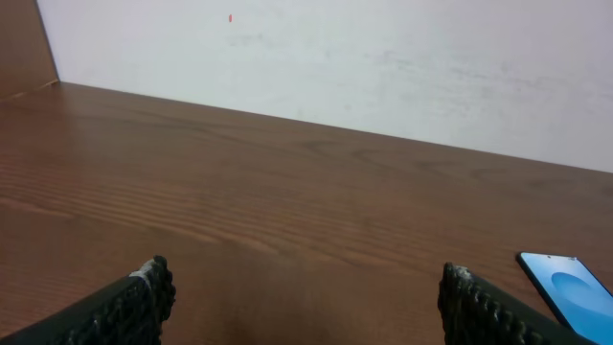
- the phone offset from fingertips along pointing direction: 16 centimetres
- the phone L/R of the fingertips: right
